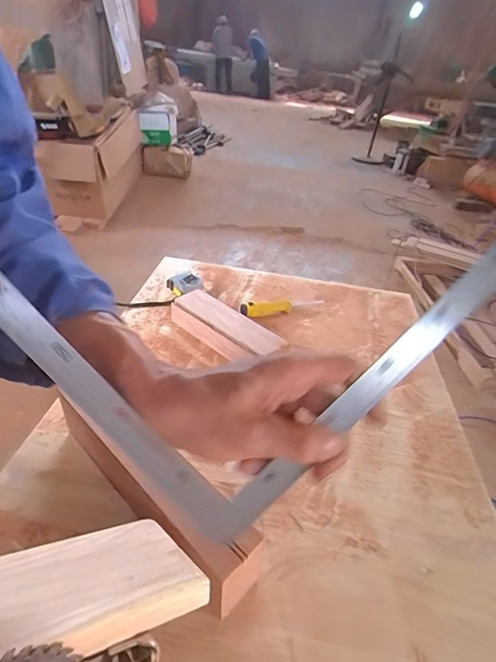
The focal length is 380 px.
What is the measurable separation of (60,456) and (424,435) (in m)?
0.531

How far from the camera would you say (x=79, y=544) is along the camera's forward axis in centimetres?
32.3

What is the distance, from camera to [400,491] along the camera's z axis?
509 millimetres

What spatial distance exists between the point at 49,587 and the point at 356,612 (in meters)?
0.298

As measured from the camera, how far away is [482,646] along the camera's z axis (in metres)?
0.377

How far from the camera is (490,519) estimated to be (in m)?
0.486

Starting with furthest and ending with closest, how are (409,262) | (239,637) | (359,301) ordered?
1. (409,262)
2. (359,301)
3. (239,637)

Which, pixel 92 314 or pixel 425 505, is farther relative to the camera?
pixel 425 505

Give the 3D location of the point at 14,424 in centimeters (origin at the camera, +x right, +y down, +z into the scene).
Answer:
(-85.2, 33.9, 139.8)

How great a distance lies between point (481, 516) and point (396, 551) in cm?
13.2

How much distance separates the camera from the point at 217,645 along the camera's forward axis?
362 mm

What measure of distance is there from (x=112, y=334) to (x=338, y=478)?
1.323 ft

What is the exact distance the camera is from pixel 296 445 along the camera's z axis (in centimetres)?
21.3

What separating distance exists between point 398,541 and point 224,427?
1.208ft

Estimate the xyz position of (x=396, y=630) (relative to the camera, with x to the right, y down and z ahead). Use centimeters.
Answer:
(14.8, 29.8, 38.2)

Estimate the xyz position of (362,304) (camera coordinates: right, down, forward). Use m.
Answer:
(0.268, -0.063, 0.902)

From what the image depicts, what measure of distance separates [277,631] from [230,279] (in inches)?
27.85

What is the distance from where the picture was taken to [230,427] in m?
0.208

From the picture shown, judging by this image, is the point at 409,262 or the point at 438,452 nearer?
the point at 438,452

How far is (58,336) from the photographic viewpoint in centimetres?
21.6

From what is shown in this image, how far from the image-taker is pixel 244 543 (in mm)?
354

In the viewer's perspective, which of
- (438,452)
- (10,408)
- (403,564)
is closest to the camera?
(403,564)
